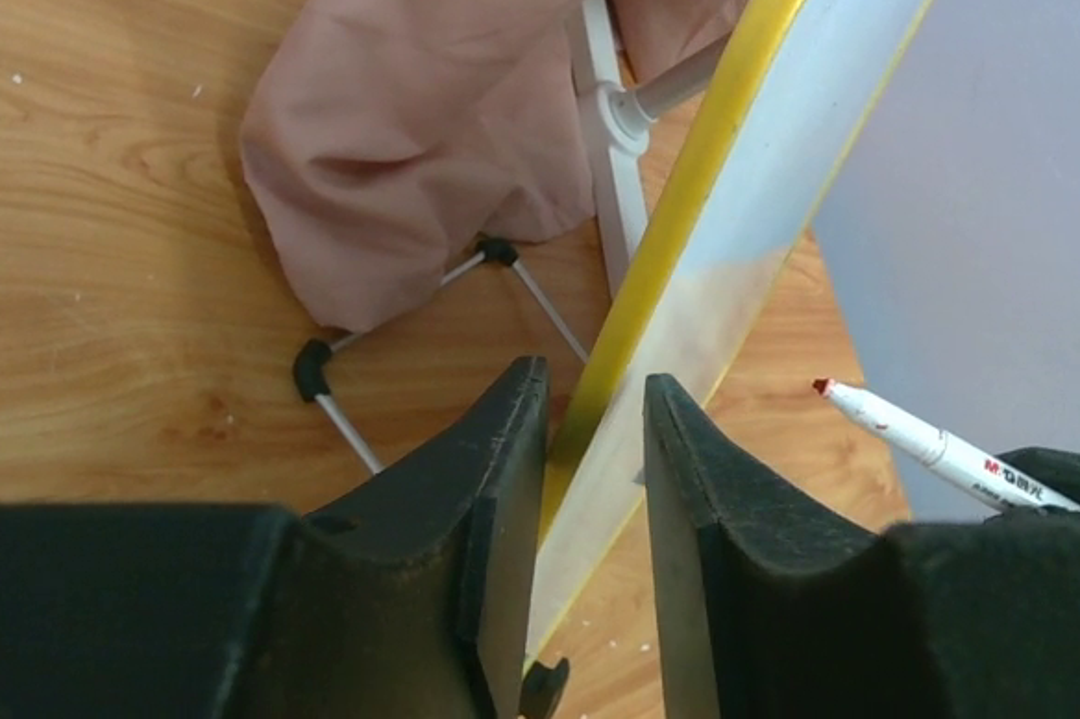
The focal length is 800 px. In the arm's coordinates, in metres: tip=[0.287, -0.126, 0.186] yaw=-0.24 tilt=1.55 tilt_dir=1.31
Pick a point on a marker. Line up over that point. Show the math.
Marker: at (999, 487)
Where the gripper would land: (592, 382)
Gap right in the image ≈ 0.084 m
Gap up in the image ≈ -0.004 m
Image right, in the arm's axes = (cos(yaw), sin(yaw)) = (cos(-0.24), sin(-0.24)) = (0.971, -0.238)
Image up, in the arm's axes = (-sin(yaw), cos(yaw)) = (0.238, 0.971)
Move = gap right * image right + gap up * image up = 0.084 * (0.971, -0.238) + (-0.004) * (0.238, 0.971) = (0.081, -0.024) m
New position = tip + move = (0.287, -0.126) + (0.081, -0.024) = (0.368, -0.150) m
Length of the move = sqrt(0.081^2 + (-0.024)^2) = 0.084 m
Lined up before moving (within 0.02 m)? 0.084 >= 0.02, so no
